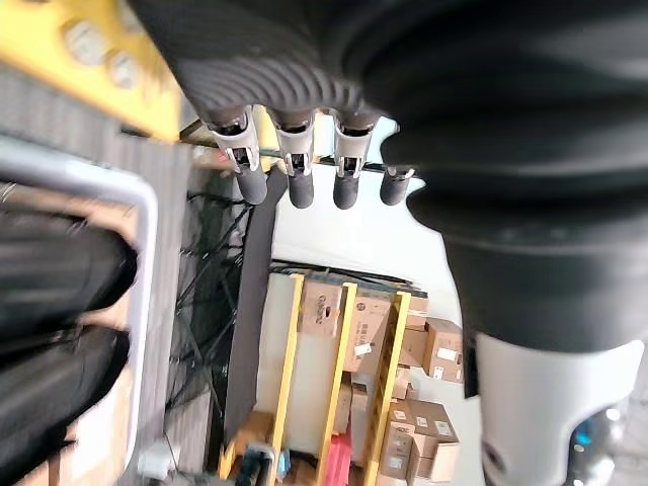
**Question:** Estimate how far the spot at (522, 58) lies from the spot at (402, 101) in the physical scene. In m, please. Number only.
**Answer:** 0.023

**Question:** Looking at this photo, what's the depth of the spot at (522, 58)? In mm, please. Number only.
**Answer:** 44

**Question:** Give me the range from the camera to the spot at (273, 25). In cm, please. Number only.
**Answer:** 6.3

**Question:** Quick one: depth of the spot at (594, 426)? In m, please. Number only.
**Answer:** 0.064

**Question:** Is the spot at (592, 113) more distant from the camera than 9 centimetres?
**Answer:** No

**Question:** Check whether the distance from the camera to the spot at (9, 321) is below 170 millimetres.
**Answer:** No

